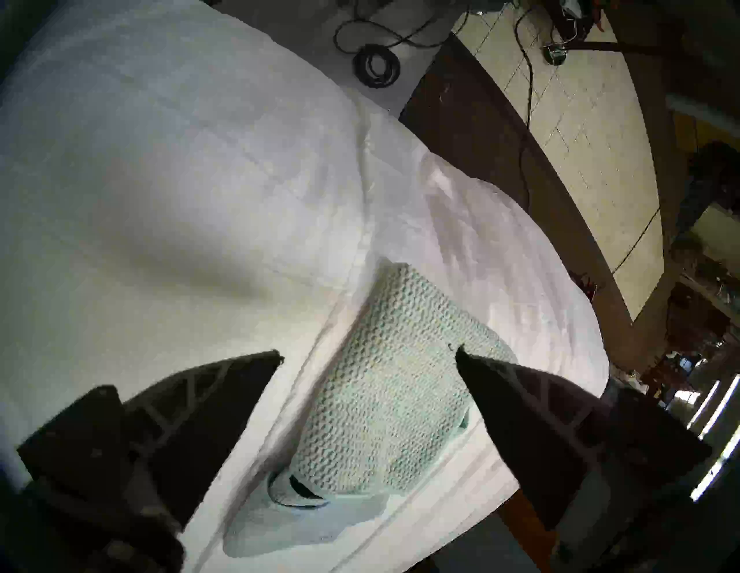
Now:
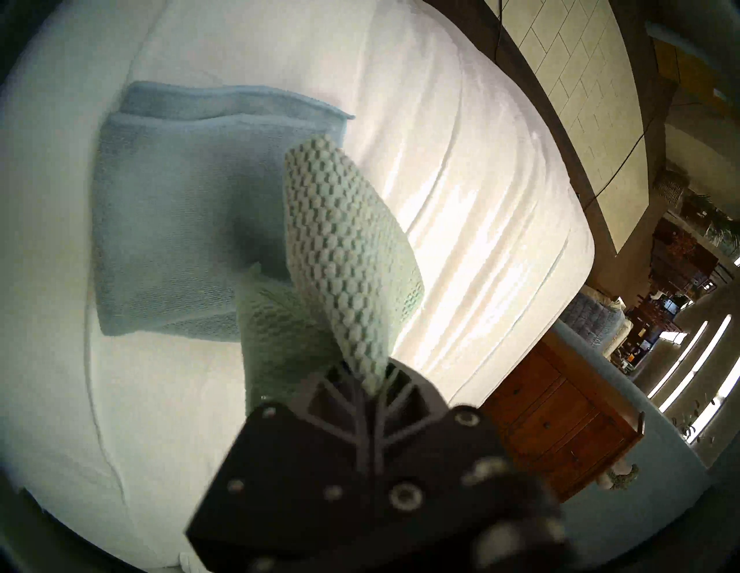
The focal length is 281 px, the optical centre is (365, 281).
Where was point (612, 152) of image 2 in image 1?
[629, 230]
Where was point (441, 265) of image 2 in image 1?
[479, 457]
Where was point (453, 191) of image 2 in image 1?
hidden
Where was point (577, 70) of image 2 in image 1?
[597, 160]
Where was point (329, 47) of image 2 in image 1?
[420, 382]
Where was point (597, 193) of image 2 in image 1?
[614, 270]
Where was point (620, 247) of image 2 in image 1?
[636, 315]
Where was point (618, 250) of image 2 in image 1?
[634, 318]
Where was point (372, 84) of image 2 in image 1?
[446, 388]
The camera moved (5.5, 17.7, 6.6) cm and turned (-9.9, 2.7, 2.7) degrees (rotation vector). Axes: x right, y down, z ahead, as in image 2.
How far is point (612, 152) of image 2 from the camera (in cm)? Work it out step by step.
In image 1: (629, 230)
Lens distortion: too large to triangulate
Depth by eye ≈ 184.0 cm
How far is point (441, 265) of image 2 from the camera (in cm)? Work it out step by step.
In image 1: (479, 457)
Lens distortion: too large to triangulate
Depth by eye ≈ 30.9 cm
